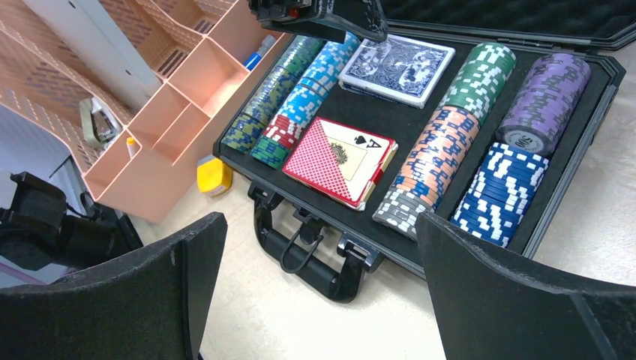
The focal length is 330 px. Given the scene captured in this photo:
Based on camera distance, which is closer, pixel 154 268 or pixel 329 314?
pixel 154 268

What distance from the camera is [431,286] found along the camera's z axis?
0.129 metres

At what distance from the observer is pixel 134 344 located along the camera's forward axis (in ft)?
0.254

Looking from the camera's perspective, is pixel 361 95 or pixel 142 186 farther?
pixel 142 186

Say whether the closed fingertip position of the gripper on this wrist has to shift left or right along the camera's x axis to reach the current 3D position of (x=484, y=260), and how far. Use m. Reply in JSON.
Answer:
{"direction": "right", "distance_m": 0.046}

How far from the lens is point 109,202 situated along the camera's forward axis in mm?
382

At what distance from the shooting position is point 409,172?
0.801 feet

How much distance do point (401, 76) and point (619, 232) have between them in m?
0.206

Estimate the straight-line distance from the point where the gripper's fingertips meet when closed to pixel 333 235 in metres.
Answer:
0.177

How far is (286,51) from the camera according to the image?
1.248 ft

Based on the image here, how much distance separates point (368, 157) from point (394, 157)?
0.86 inches

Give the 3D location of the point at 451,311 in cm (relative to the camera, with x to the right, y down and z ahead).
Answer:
(4.3, 4.3, 10.9)

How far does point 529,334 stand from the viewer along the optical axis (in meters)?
0.069

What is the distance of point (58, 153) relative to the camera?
24.38 inches

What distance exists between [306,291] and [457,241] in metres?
0.233

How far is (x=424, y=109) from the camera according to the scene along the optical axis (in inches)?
11.03

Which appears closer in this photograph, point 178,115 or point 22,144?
point 178,115

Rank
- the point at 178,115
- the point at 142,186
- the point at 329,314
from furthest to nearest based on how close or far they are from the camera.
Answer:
the point at 178,115, the point at 142,186, the point at 329,314

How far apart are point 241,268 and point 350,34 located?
27.8 centimetres

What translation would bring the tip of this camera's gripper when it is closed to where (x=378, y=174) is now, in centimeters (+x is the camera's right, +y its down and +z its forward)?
(4.6, -2.4, 11.8)

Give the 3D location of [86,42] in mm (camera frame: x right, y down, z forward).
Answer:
(-319, -192, 432)

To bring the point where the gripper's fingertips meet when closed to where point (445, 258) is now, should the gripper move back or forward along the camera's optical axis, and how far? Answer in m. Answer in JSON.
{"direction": "back", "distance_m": 0.036}

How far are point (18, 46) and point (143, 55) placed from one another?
176 millimetres

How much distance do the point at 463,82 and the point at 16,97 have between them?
62.5cm

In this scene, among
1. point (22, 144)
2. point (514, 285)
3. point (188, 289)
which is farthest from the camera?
point (22, 144)

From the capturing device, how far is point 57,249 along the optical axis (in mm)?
380

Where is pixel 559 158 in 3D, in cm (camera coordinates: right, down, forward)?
(16.1, -1.8, 22.1)
